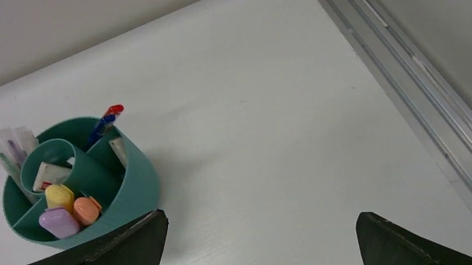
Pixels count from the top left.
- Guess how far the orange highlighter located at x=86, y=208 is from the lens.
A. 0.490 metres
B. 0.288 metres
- B. 0.288 metres
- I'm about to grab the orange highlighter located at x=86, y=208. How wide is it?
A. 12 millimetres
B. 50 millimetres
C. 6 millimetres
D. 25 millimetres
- D. 25 millimetres
